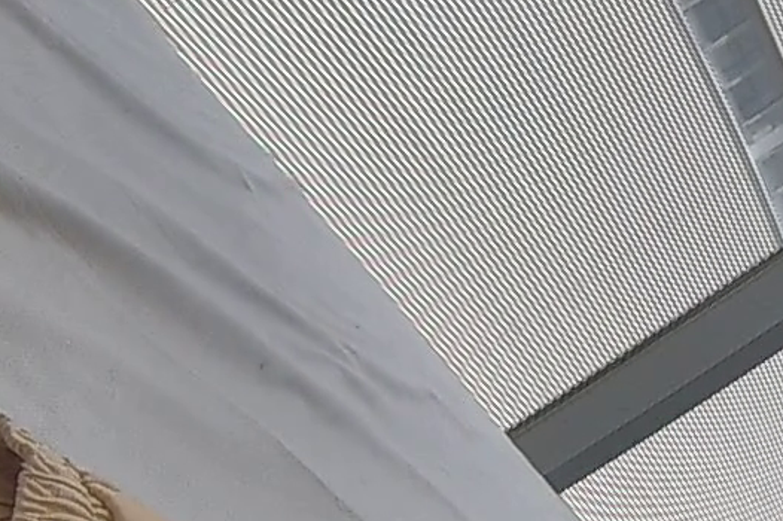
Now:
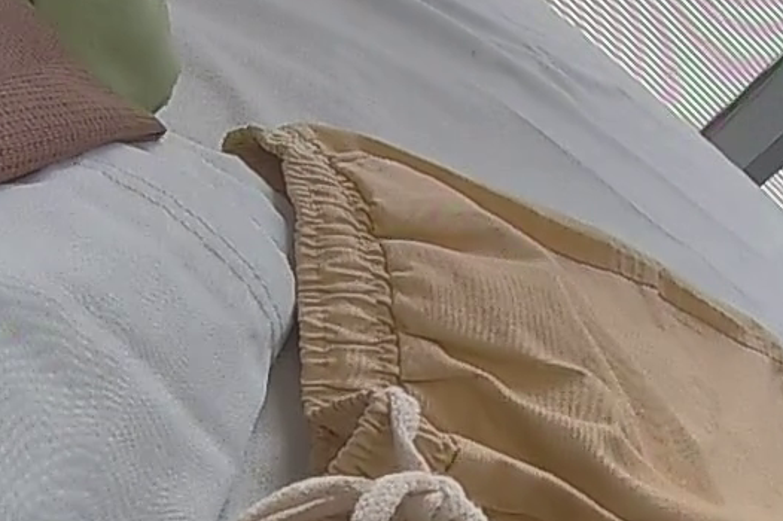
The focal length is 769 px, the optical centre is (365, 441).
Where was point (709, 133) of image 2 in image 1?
[514, 435]
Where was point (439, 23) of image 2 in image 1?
[232, 324]
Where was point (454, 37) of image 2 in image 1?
[245, 344]
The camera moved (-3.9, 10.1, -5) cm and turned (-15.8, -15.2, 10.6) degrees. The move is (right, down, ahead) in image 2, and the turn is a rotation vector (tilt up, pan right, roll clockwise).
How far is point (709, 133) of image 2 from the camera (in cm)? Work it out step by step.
Match in image 1: (514, 435)
Lens distortion: too large to triangulate
Depth by eye ≈ 138.5 cm
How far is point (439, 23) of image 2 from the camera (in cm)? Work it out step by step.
Match in image 1: (232, 324)
Lens distortion: too large to triangulate
Depth by eye ≈ 52.8 cm
